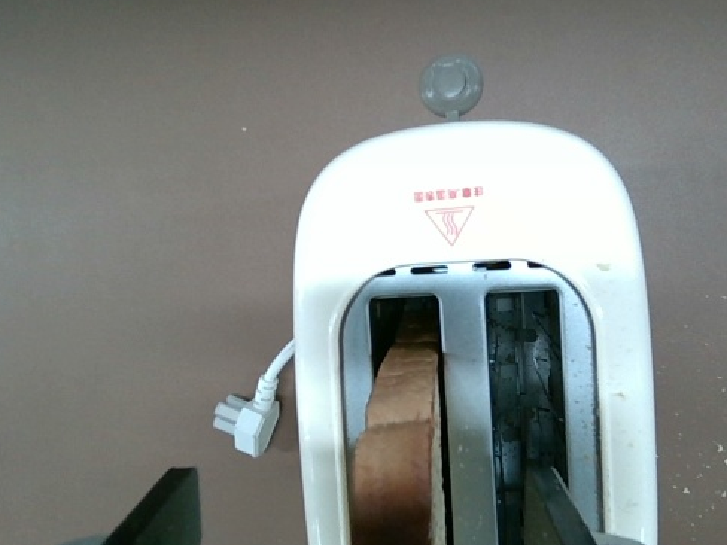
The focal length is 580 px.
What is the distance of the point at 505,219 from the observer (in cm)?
19.3

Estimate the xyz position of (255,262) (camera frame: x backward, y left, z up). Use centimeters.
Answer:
(-38.3, 7.0, 0.6)

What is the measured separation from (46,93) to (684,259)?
1.416 feet

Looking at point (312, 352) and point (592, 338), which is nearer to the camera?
point (592, 338)

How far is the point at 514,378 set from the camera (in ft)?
0.69

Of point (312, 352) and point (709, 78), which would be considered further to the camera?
point (709, 78)

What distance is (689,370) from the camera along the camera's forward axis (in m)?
0.33

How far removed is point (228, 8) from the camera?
377 mm

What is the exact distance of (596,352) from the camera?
0.620 feet

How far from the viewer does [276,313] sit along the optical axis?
1.252 feet

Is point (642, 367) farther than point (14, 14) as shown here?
No

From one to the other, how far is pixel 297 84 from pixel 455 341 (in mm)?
234

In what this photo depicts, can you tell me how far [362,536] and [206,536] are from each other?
31.1cm

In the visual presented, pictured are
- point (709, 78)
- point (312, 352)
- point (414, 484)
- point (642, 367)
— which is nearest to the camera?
point (414, 484)

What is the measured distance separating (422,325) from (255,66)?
240 mm

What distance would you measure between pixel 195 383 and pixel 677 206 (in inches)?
12.82

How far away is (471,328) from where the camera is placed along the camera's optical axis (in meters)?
0.20

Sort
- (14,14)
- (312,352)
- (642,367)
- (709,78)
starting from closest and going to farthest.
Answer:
(642,367)
(312,352)
(709,78)
(14,14)

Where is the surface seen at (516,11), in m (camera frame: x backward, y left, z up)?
(-0.340, -0.092, 0.158)

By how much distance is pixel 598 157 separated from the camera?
19.4 cm

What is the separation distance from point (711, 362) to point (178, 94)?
376 mm

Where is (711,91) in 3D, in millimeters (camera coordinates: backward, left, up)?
(-320, -202, 105)

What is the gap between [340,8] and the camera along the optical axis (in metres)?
0.36
